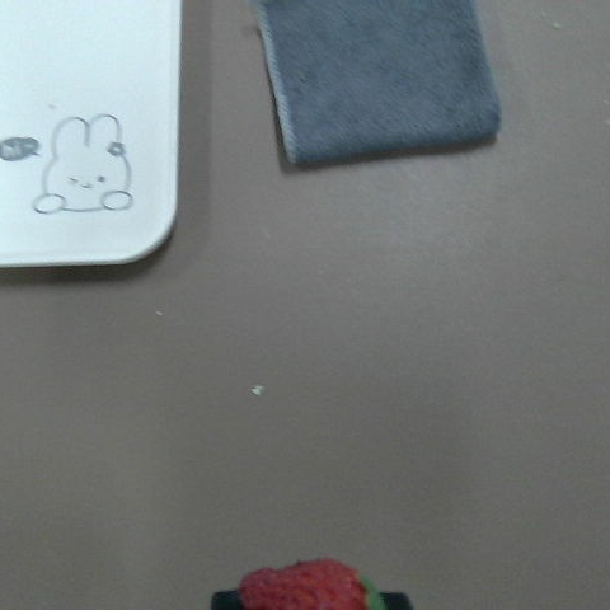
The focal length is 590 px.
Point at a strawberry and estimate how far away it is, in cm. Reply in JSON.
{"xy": [322, 583], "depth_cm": 13.2}
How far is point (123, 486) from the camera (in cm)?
31.1
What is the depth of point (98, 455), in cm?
31.5
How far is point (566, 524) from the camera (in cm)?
28.5
